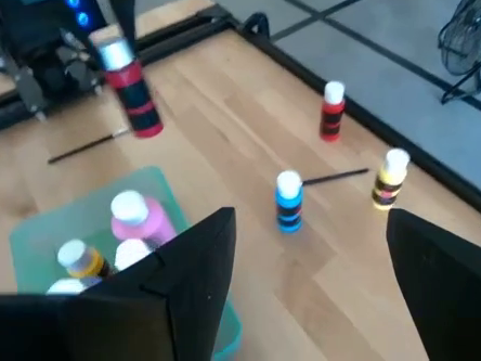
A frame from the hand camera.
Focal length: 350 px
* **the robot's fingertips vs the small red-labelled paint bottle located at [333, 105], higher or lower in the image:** lower
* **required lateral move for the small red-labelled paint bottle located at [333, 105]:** right
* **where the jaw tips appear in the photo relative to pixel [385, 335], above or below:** above
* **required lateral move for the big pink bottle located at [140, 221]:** left
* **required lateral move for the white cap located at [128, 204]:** left
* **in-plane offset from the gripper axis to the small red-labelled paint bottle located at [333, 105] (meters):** 0.063 right, then 0.047 down
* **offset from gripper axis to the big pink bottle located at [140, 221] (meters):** 0.140 left, then 0.106 down
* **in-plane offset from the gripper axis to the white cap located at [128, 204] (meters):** 0.150 left, then 0.090 down
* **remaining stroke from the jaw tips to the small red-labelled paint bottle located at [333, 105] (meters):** 0.418
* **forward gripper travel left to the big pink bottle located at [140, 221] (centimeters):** 18.5
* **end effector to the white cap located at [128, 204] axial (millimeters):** 187
